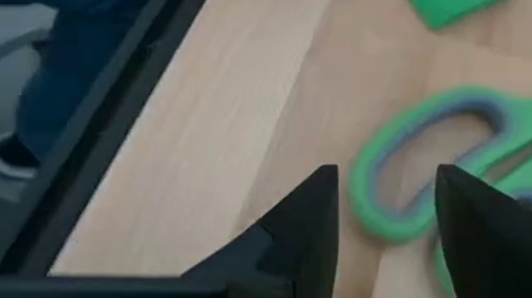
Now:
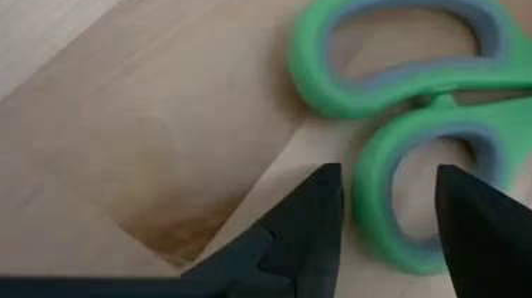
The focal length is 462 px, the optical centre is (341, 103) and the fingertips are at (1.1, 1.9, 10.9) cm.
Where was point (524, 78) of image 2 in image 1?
out of view
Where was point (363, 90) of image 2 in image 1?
[413, 212]
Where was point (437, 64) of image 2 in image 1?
[462, 163]
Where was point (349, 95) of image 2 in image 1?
[402, 222]
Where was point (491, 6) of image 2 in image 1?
[484, 93]
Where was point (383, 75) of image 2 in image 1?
[424, 194]
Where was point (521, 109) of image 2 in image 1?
out of view
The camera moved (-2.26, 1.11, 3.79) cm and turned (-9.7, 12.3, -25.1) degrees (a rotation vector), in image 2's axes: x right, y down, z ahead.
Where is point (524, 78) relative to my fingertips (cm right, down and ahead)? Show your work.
Same point in image 1: out of view, so can't triangulate
Depth ~ 12.9 cm
Right of the camera = (x - centre x) * depth / focal length = (524 - 341) * 12.9 / 462 = 5.1 cm
Down from the camera = (y - centre y) * depth / focal length = (78 - 103) * 12.9 / 462 = -0.7 cm
From the fingertips = (right, down, depth) - fingertips = (5.1, -0.7, 12.9) - (1.1, 1.9, 10.9) = (4.0, -2.6, 2.0) cm
Between the fingers? no
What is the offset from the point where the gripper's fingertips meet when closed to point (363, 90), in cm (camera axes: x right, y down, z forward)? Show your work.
Same point in image 1: (413, 212)
Lens distortion: small
With the camera's turn undone = (413, 212) rotated by (9.7, -12.3, 25.1) degrees = (281, 132)
Disparity in x = 281 - 363 = -82 px
Pixels from centre = 281 - 341 = -60 px
Depth = (focal length * move right - pixels from centre * move ahead) / disparity = (462 * (-2.26) - (-60) * 3.79) / (-82) = (-1044.12 - (-227.4)) / (-82) = -816.72 / (-82) = 10.0 cm
Right of the camera = (x - centre x) * depth / focal length = (363 - 341) * 10.0 / 462 = 0.5 cm
Down from the camera = (y - centre y) * depth / focal length = (90 - 103) * 10.0 / 462 = -0.3 cm
From the fingertips = (right, down, depth) - fingertips = (0.5, -0.3, 10.0) - (1.1, 1.9, 10.9) = (-0.6, -2.2, -0.9) cm
Between the fingers? no
